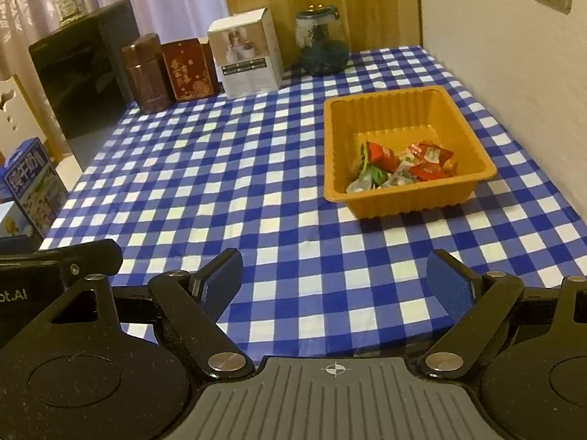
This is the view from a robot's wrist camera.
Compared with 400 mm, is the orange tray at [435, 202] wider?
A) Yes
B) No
B) No
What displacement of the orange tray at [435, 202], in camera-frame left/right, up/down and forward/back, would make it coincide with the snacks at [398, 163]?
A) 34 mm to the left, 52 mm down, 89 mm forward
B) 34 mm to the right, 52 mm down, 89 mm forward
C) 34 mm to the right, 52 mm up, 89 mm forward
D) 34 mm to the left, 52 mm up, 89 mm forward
D) 34 mm to the left, 52 mm up, 89 mm forward
